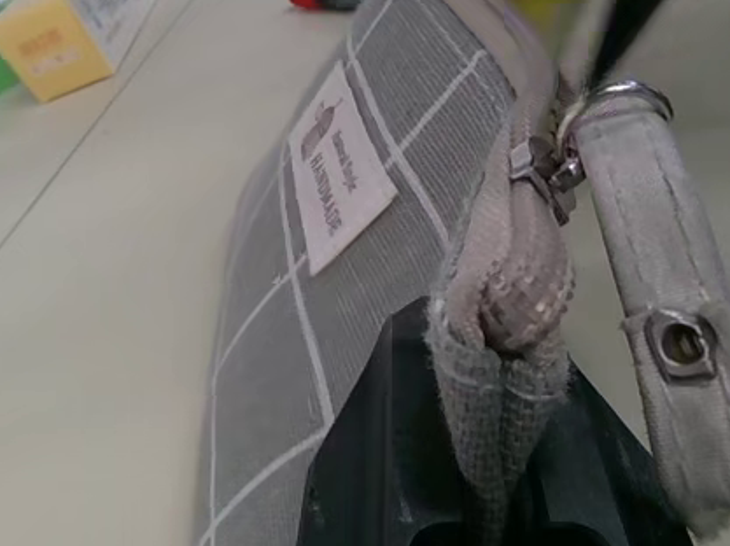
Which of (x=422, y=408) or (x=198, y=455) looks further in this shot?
(x=198, y=455)

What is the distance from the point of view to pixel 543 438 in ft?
0.214

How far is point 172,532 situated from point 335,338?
2.65 inches

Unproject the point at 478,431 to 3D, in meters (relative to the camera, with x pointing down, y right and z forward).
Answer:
(0.014, 0.010, 0.062)

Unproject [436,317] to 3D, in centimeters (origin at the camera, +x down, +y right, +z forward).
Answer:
(0.4, 0.7, 6.5)

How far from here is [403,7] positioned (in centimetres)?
15.2

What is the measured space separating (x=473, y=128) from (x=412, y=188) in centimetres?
1.9

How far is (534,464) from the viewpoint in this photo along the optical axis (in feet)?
0.207

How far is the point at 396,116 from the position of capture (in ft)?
0.465

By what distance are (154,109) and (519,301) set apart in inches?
14.53

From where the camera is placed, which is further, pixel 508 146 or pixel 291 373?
pixel 291 373

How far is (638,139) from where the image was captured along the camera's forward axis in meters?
0.072

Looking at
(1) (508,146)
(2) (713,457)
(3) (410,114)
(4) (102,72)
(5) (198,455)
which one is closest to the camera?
(2) (713,457)

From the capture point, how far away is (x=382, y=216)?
13.4cm

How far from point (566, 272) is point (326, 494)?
1.22 inches

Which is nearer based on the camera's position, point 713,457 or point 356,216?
point 713,457

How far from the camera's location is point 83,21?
0.460 m

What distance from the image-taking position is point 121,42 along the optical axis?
0.508 meters

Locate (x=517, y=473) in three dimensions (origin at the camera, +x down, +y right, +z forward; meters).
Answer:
(0.018, 0.014, 0.063)

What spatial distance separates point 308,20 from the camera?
407mm

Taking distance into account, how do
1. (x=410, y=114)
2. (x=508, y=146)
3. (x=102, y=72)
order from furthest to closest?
(x=102, y=72) → (x=410, y=114) → (x=508, y=146)

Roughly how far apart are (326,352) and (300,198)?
52 mm
